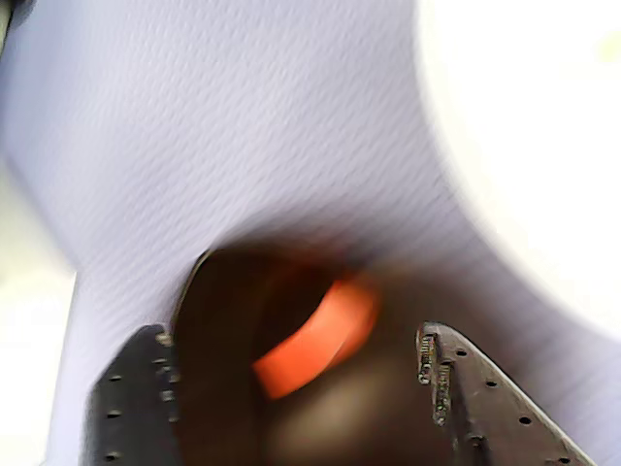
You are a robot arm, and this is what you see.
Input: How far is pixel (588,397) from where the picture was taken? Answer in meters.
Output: 0.181
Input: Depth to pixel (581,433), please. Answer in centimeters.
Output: 18.0
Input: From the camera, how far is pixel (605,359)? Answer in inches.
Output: 7.0
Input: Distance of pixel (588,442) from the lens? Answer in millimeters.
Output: 178
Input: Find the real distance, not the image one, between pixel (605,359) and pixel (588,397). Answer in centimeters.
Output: 1.7
